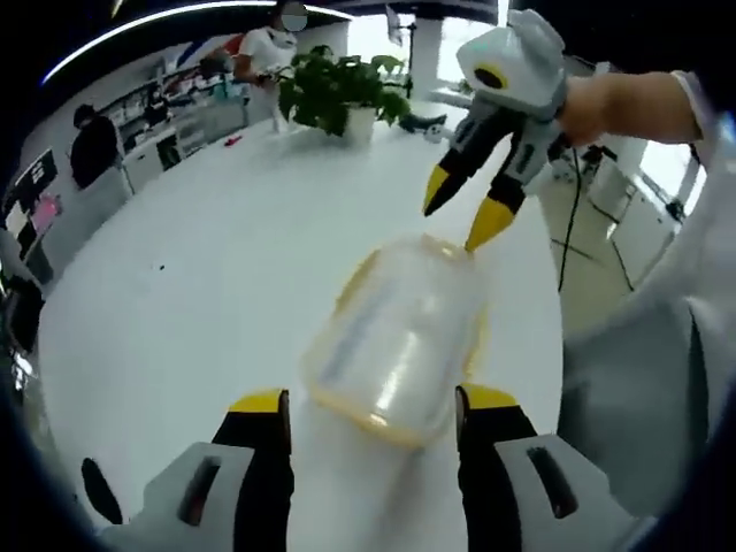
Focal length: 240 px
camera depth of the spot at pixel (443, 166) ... 20.2 cm
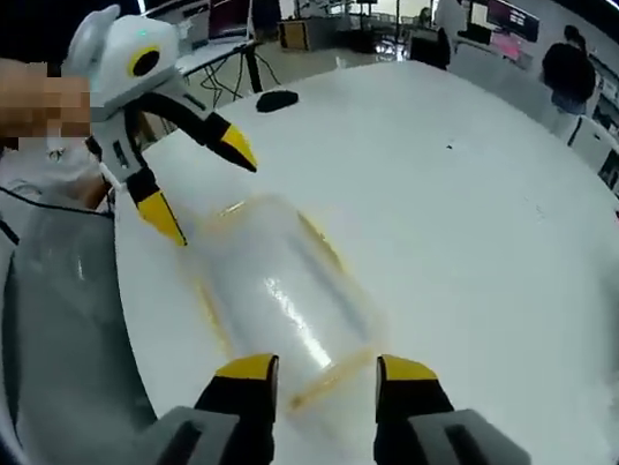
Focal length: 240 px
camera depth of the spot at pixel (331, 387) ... 18.9 cm
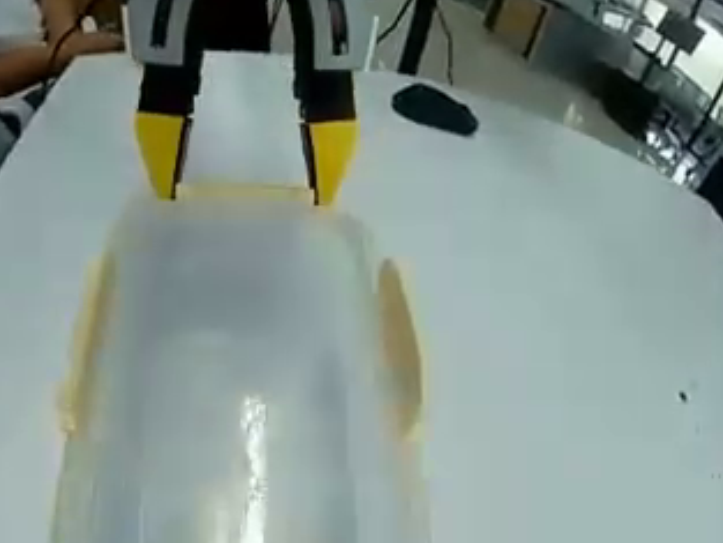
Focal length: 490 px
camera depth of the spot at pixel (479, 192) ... 46.8 cm
